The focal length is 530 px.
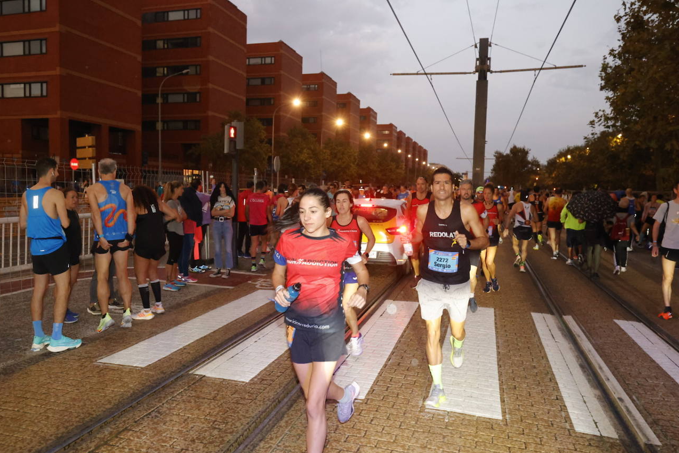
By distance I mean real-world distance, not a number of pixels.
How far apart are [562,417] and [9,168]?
1935cm

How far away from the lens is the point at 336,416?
167 inches

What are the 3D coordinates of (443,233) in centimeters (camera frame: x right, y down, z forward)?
(89, 6, 452)

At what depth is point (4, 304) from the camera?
7.62 m

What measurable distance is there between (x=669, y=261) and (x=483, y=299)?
2765mm

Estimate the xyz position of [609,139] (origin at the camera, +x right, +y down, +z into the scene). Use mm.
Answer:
(19728, -6323, 38623)

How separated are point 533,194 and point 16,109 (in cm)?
4021

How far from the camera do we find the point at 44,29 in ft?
125

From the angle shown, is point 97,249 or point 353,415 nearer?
point 353,415

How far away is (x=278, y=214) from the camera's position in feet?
40.5

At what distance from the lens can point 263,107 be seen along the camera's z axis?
246 feet

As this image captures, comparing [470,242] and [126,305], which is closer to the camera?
[470,242]

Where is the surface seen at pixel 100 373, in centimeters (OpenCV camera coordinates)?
(-229, 140, 501)

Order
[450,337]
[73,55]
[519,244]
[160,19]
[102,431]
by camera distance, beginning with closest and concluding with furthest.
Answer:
1. [102,431]
2. [450,337]
3. [519,244]
4. [73,55]
5. [160,19]

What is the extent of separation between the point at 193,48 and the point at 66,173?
3453 centimetres

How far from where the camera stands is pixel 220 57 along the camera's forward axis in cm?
5712

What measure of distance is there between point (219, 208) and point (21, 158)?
1467 inches

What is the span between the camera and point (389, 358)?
563 centimetres

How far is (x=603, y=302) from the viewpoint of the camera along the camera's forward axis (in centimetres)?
900

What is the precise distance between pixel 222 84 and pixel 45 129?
19991 mm

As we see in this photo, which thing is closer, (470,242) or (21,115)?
(470,242)

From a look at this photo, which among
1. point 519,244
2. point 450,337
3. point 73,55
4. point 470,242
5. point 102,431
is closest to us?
point 102,431

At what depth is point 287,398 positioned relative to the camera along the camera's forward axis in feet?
14.8
